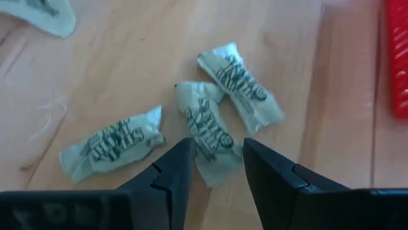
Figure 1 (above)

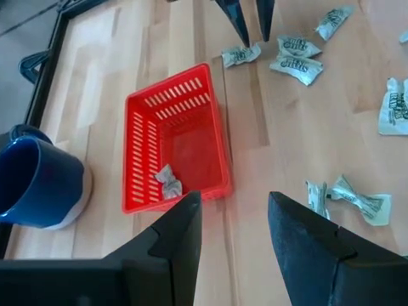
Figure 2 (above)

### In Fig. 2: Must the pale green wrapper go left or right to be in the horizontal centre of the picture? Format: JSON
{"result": "left"}

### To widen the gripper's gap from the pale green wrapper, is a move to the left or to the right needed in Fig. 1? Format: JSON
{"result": "right"}

